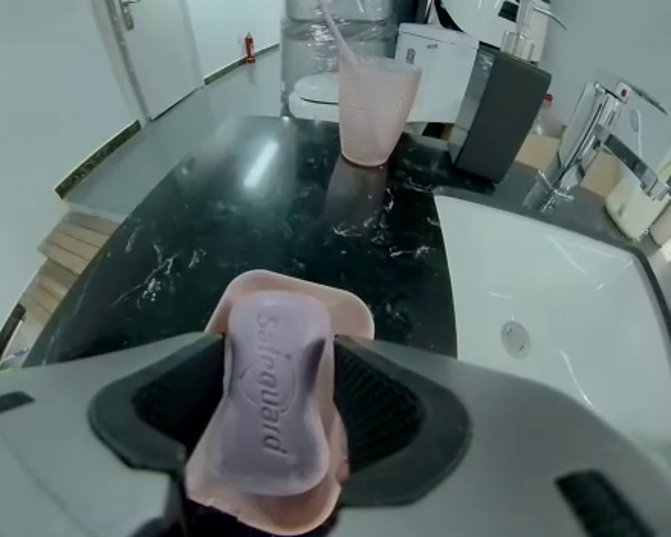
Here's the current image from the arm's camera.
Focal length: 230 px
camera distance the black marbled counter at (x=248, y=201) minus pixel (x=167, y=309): 5.8 cm
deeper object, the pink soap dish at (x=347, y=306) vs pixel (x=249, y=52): pixel (x=249, y=52)
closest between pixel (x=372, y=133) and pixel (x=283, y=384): pixel (x=283, y=384)
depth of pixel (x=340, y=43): 14.4 cm
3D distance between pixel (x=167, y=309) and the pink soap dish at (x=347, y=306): 11.5 cm
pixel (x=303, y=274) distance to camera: 15.5 cm
